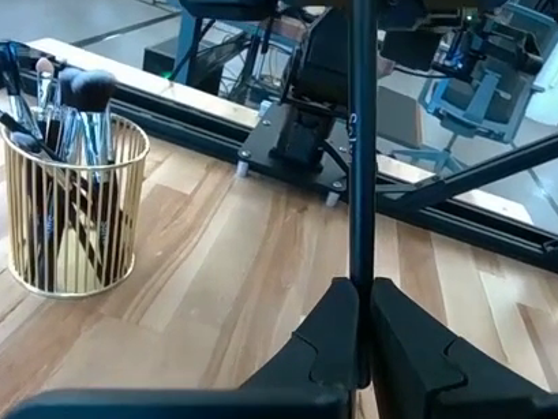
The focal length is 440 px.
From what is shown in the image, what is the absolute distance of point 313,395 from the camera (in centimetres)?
3.4

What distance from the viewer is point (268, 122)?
58.1 cm

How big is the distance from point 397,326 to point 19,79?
10.65 inches

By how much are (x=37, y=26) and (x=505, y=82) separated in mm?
2862

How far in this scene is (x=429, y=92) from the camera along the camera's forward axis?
8.731 feet

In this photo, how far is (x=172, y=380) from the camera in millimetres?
275

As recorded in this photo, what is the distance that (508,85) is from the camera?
2.306m

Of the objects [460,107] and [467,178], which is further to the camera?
[460,107]

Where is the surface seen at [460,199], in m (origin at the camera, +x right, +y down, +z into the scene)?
(0.243, -0.013, 0.568)

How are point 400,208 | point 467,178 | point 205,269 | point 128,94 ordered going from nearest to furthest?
point 205,269, point 467,178, point 400,208, point 128,94

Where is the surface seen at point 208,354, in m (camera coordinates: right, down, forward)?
(-0.046, 0.096, 0.297)

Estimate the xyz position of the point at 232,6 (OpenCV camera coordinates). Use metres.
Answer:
(-0.018, -0.084, 0.188)

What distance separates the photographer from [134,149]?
1.013 ft

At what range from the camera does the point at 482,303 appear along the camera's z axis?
42.3 cm

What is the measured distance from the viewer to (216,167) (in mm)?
510

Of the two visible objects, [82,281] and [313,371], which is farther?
[82,281]

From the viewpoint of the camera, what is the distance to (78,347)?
279mm

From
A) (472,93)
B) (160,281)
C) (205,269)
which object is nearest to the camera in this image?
(160,281)

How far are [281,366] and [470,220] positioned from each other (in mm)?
544

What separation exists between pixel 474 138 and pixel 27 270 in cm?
281.9

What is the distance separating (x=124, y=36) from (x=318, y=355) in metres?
3.707

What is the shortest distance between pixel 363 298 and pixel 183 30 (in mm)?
1599
